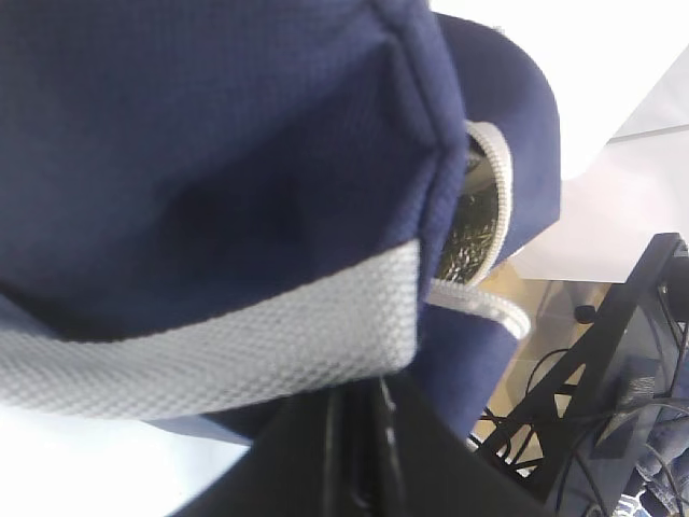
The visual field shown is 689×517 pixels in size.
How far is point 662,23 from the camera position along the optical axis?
57.5cm

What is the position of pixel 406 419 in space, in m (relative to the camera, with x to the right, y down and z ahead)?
(0.009, 0.027, 0.081)

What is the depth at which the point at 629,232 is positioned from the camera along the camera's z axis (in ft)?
3.899

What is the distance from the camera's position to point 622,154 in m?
1.042

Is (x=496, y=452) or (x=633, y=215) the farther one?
(x=633, y=215)

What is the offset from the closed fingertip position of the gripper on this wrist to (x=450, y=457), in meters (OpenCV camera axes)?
(0.012, -0.002, -0.048)

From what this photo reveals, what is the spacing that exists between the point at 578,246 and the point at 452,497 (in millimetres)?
1375

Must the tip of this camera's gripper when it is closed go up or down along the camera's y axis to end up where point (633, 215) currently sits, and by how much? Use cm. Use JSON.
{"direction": "up", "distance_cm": 8.4}

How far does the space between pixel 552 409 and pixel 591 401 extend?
0.045 meters

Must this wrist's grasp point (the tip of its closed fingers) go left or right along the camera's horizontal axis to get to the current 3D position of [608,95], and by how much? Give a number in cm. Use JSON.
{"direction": "right", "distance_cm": 24.8}

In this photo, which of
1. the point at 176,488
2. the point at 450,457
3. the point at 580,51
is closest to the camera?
the point at 450,457

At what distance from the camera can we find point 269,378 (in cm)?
8.9

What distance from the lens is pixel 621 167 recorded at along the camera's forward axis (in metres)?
1.065

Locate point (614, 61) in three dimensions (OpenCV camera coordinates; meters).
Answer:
(0.258, -0.171, 0.514)

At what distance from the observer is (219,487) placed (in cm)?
6.6

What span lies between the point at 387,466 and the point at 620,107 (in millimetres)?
544

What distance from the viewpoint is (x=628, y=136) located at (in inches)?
39.67

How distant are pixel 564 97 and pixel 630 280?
219mm

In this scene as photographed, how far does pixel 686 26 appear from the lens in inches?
24.10

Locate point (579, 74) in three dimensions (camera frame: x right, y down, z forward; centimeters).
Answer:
(21.0, -14.8, 47.9)

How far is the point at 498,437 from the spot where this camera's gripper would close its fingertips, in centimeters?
56.4

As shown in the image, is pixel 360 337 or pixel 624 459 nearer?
pixel 360 337

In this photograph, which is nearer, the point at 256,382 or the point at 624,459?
the point at 256,382

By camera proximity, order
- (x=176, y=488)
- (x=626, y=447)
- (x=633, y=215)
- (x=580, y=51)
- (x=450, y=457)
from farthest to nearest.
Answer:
(x=633, y=215) → (x=626, y=447) → (x=580, y=51) → (x=176, y=488) → (x=450, y=457)

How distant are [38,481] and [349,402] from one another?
192 mm

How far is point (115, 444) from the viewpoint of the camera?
0.775ft

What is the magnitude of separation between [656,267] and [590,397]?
0.496 ft
